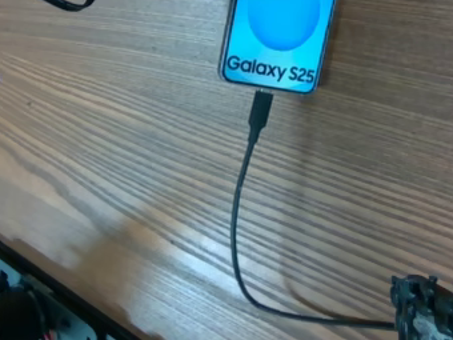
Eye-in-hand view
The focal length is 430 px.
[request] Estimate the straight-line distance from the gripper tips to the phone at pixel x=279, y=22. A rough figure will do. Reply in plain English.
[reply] Straight-line range from the fingertips to the phone at pixel x=279, y=22: 9 inches.
